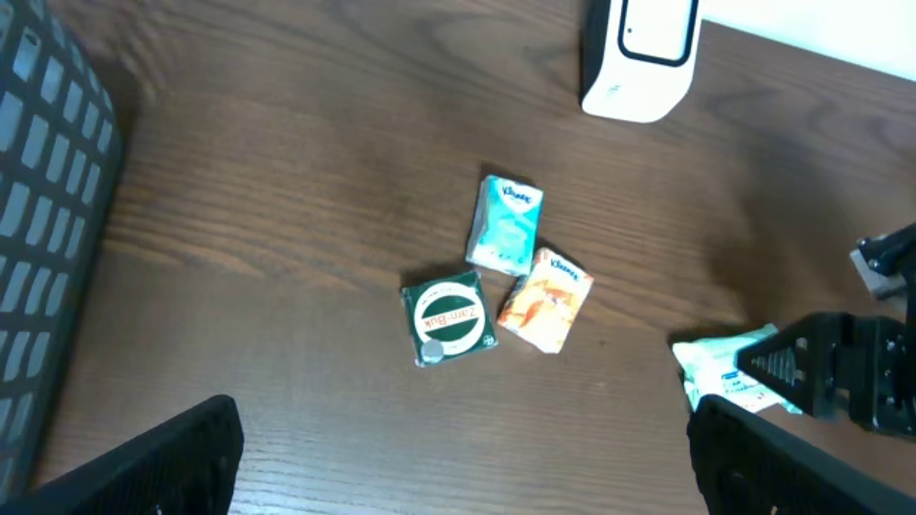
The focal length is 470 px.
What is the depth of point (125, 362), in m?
0.329
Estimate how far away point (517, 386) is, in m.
0.389
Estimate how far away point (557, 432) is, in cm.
38.9
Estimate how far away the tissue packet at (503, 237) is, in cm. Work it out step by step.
True size: about 7.6 cm
Edge pixels: (496, 270), (515, 182)
Size in the image = sqrt((515 - 496)^2 + (270 - 182)^2) = 90 px
Distance = focal length * true size / size in the image = 470 * 7.6 / 90 = 39.7 cm
